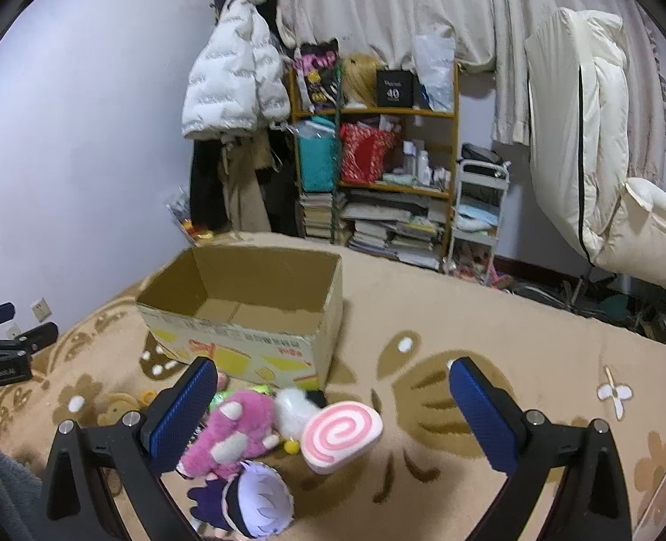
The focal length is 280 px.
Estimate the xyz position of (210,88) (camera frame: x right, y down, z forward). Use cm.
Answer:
(-45.5, -68.3, 78.5)

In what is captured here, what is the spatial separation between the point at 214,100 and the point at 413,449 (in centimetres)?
112.5

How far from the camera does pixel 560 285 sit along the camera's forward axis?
1.03 metres

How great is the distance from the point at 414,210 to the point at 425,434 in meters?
1.04

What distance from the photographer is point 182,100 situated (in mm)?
1078

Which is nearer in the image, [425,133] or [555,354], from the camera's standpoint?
[555,354]

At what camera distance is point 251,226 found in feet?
4.31

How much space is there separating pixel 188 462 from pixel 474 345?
0.38 meters

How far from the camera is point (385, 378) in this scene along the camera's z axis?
0.32 metres

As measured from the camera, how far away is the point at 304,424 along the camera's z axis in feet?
0.79

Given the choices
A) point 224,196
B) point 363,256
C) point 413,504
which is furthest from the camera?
point 224,196

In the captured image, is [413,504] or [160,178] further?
[160,178]

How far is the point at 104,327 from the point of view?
15.97 inches

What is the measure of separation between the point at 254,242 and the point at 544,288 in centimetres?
130.8

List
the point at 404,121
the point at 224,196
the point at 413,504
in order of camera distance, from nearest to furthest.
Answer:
the point at 413,504 → the point at 404,121 → the point at 224,196

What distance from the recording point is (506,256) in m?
1.23

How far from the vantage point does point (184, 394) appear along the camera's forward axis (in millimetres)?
75

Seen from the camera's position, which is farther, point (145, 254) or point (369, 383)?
point (145, 254)

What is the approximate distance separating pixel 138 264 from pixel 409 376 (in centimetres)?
138.1

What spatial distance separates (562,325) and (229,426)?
1.755 feet

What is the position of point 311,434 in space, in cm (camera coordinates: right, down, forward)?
(-1.9, 14.7, 21.6)

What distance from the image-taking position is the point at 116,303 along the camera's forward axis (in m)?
0.48

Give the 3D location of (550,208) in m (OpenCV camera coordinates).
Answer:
(0.695, -0.205, 0.660)
